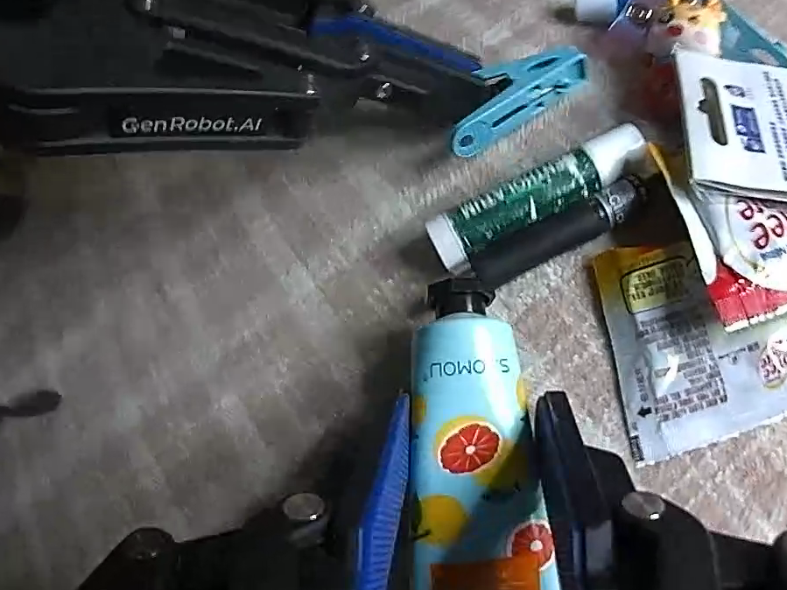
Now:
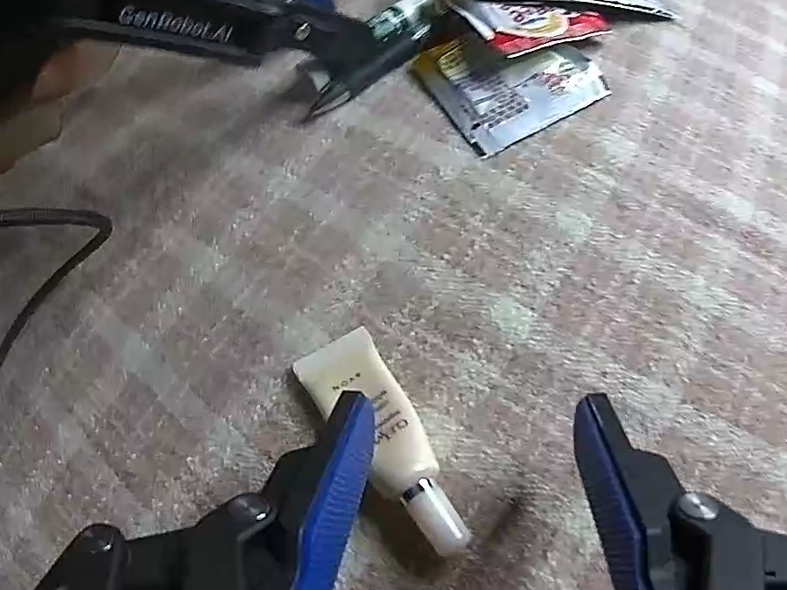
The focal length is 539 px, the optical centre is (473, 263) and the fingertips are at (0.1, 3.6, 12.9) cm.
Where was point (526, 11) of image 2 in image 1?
[775, 228]
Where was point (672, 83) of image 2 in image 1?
out of view
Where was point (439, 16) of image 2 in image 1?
[648, 180]
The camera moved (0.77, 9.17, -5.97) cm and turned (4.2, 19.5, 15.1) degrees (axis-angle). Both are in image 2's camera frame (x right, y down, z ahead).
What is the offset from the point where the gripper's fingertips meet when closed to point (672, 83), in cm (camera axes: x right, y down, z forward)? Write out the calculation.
In image 1: out of view, so can't triangulate
Depth by eye ~ 21.1 cm
Right of the camera ~ 8.6 cm
Down from the camera ~ -7.7 cm
Offset = (right, down, depth) - fingertips = (8.6, -7.7, 21.1) - (0.1, 3.6, 12.9) = (8.5, -11.3, 8.2) cm
Between the fingers? no
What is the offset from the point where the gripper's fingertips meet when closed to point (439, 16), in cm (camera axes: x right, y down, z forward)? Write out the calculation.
In image 1: (648, 180)
Lens distortion: too large to triangulate
Depth by eye ~ 21.4 cm
Right of the camera ~ -1.4 cm
Down from the camera ~ -10.6 cm
Offset = (right, down, depth) - fingertips = (-1.4, -10.6, 21.4) - (0.1, 3.6, 12.9) = (-1.5, -14.2, 8.5) cm
Between the fingers? no
